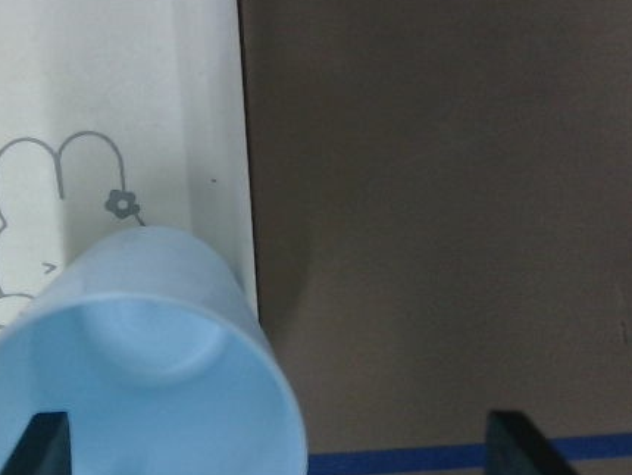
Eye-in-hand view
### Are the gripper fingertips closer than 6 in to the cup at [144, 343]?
yes

